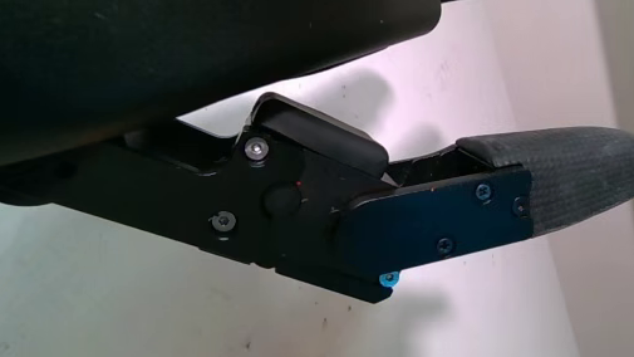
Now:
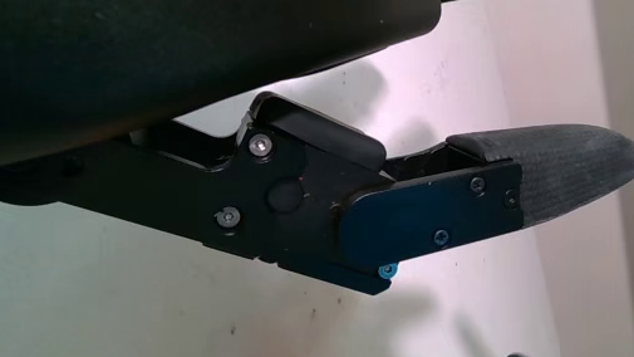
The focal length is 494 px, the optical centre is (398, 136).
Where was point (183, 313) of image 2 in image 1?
[200, 332]
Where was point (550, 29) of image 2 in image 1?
[551, 23]
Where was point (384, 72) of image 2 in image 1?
[385, 80]
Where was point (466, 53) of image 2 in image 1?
[467, 53]
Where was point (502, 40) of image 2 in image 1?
[504, 37]
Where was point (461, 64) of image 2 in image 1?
[463, 64]
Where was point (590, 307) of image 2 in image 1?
[604, 295]
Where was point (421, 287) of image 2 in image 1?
[431, 288]
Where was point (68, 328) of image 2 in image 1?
[94, 354]
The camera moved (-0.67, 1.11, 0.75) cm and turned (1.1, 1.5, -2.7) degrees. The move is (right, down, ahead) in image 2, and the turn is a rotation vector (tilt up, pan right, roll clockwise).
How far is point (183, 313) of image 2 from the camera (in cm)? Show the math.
Match in image 1: (200, 332)
Lens distortion: small
Without the rotation = (200, 332) rotated by (-1.1, -1.5, 2.7) degrees = (174, 335)
Disparity in y = 335 - 313 = 22 px
Pixels from centre = 335 - 136 = 199 px
Depth = (focal length · move down - pixels from centre · move ahead) / disparity = (494 · 1.11 - 199 · 0.75) / 22 = (548.34 - 149.25) / 22 = 399.09 / 22 = 18.1 cm
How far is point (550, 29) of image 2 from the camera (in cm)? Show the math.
Match in image 1: (551, 23)
Lens distortion: small
Without the rotation = (551, 23) rotated by (-1.1, -1.5, 2.7) degrees = (541, 41)
Disparity in y = 41 - 29 = 12 px
Pixels from centre = 41 - 136 = -95 px
Depth = (focal length · move down - pixels from centre · move ahead) / disparity = (494 · 1.11 - (-95) · 0.75) / 12 = (548.34 - (-71.25)) / 12 = 619.59 / 12 = 51.6 cm
